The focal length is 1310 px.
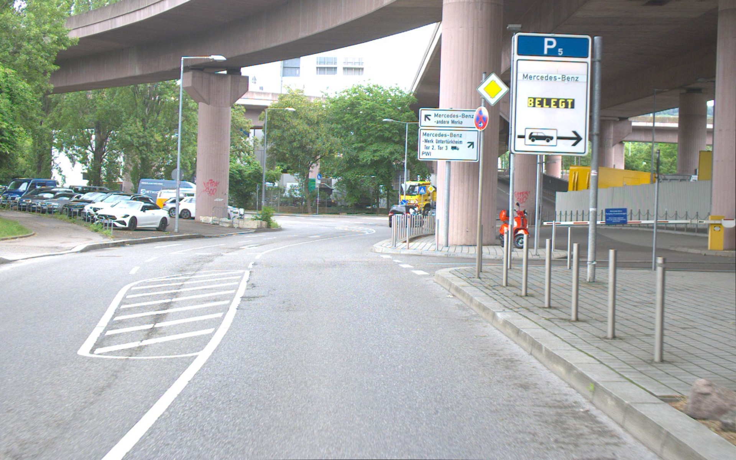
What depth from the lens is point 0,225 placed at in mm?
45101

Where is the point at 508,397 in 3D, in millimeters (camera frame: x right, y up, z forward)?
(1159, -1389, 10642)

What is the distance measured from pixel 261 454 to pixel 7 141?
42623mm

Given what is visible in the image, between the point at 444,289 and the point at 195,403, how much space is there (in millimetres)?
12675

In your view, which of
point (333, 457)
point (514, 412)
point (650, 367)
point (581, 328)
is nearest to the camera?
point (333, 457)

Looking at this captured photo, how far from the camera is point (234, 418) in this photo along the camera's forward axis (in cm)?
944

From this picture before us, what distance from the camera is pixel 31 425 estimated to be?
9.17m

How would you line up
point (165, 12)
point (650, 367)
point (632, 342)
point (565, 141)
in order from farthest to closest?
point (165, 12), point (565, 141), point (632, 342), point (650, 367)

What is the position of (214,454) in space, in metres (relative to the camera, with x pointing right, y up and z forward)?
(-0.94, -1.41, 8.12)

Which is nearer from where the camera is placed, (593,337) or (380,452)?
(380,452)

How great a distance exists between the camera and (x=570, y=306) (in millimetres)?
17851

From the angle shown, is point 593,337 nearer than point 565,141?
Yes

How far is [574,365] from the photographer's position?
11601 millimetres

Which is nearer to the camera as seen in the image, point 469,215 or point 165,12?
point 469,215

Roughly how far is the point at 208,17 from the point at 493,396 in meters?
66.0

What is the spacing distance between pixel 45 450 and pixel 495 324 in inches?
373

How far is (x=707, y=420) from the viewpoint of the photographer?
27.9 feet

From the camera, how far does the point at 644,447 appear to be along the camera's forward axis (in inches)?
332

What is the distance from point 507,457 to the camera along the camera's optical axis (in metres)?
8.06

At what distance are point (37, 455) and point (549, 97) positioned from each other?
16.0 meters

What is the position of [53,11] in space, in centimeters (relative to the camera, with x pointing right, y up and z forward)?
(-1292, 881, 5444)

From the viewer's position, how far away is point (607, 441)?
28.5 feet

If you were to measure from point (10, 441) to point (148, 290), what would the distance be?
13.6 metres
